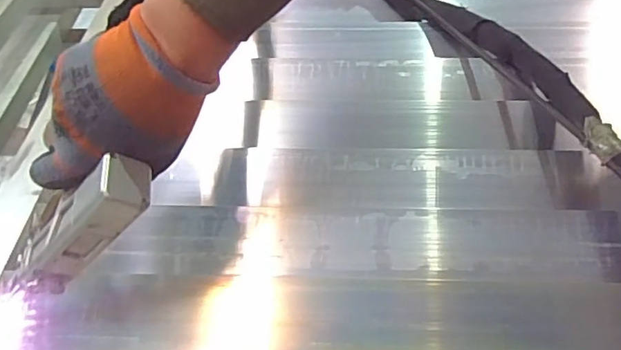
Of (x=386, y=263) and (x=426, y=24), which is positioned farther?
(x=426, y=24)

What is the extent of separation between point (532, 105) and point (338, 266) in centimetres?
28.9

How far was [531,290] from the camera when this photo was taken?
447 millimetres

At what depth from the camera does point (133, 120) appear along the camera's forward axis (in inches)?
14.02

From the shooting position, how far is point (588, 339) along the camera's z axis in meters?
0.42

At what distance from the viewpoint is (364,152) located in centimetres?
54.9

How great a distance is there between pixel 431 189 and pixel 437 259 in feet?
0.26

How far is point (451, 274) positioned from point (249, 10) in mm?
300

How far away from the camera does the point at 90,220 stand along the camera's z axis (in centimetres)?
35.0

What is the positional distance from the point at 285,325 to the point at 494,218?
0.22 m

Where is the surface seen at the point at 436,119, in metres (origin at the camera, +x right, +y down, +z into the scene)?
(0.145, -0.064, 0.576)

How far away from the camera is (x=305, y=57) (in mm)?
664

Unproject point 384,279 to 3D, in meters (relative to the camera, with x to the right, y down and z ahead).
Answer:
(0.068, 0.094, 0.464)

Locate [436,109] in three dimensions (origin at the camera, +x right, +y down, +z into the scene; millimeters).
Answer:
(145, -76, 580)

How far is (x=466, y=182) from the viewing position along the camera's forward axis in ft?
1.74

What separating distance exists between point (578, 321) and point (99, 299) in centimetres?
41.9

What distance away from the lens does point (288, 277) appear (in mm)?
480

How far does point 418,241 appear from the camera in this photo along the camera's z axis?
0.49 meters

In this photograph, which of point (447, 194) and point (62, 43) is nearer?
point (447, 194)

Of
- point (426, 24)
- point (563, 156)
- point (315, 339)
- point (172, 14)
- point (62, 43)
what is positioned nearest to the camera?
point (172, 14)

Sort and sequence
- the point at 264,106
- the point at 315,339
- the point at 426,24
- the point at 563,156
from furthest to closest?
1. the point at 426,24
2. the point at 264,106
3. the point at 563,156
4. the point at 315,339

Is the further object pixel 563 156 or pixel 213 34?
pixel 563 156

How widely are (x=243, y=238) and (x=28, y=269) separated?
183 millimetres
